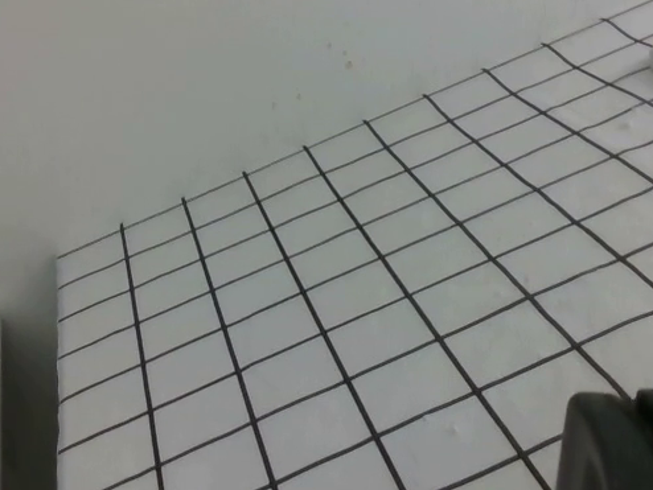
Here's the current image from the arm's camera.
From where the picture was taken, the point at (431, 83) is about 634 millimeters away.
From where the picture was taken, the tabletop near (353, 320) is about 435 millimeters away.
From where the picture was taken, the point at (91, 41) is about 537 millimeters away.
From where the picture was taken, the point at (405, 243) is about 478 millimeters away.
